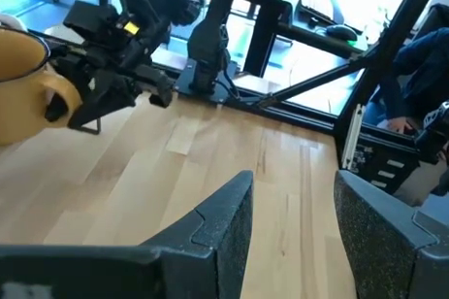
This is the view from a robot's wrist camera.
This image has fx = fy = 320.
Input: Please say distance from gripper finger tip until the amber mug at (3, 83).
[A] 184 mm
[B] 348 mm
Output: [B] 348 mm
